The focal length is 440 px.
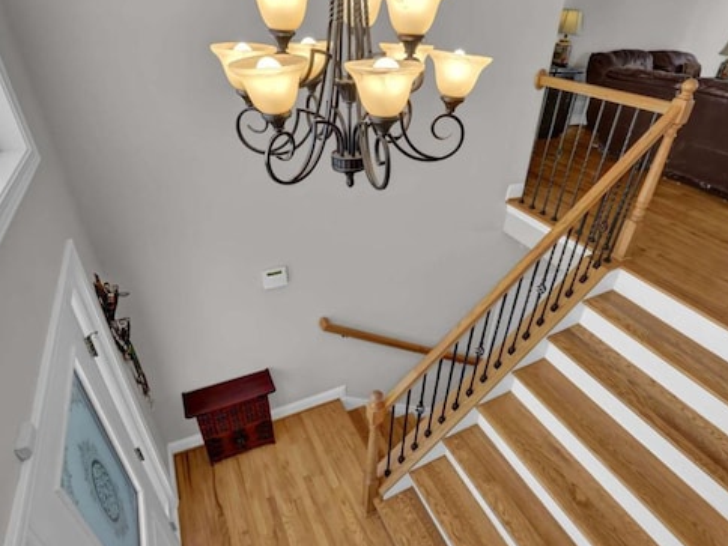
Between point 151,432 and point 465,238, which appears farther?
point 465,238

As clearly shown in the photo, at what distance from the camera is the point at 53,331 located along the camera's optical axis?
140cm

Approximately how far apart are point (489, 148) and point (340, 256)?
132 centimetres

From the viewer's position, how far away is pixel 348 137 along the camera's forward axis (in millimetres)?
1277

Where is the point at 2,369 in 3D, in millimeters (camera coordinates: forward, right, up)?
(1041, -818, -219)

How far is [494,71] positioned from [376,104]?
2.20m

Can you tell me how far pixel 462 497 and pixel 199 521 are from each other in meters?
1.68

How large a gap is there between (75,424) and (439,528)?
194 centimetres

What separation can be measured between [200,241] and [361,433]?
6.75 ft

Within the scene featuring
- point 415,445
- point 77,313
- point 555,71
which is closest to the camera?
point 77,313

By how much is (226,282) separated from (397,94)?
2.02 m

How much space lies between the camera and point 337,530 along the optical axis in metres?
2.78

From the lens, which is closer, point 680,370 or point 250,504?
point 680,370

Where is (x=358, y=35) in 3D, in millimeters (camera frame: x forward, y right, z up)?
(1169, -11, 626)

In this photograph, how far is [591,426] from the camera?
7.76 ft

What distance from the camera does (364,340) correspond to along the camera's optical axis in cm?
353

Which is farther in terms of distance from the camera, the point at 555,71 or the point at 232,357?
the point at 555,71

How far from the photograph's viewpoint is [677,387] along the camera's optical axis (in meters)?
2.30

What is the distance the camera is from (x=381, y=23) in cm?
242

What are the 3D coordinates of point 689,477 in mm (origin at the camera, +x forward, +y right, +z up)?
(2053, 1583, -993)

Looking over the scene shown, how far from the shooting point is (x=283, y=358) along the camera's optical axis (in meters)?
3.28

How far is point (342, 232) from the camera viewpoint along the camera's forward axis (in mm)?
2949

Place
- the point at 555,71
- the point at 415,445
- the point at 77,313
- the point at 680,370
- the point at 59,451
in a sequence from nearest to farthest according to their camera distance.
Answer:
the point at 59,451
the point at 77,313
the point at 680,370
the point at 415,445
the point at 555,71
